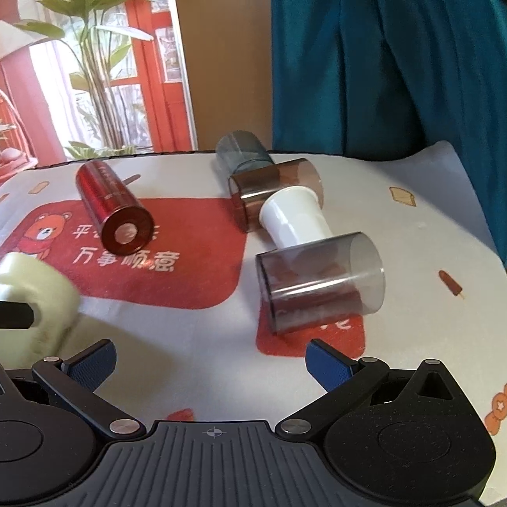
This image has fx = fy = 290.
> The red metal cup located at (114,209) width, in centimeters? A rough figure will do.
Somewhere near 5 cm.
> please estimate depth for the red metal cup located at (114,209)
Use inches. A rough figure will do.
The red metal cup located at (114,209) sits about 11 in away.
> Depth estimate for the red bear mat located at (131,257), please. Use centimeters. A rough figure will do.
The red bear mat located at (131,257) sits about 31 cm away.
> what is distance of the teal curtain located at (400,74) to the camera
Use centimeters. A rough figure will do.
Roughly 26 cm from the viewpoint.
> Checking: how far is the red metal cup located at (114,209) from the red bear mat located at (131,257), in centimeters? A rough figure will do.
About 6 cm.
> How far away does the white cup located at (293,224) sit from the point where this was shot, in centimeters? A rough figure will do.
The depth is 25 cm.
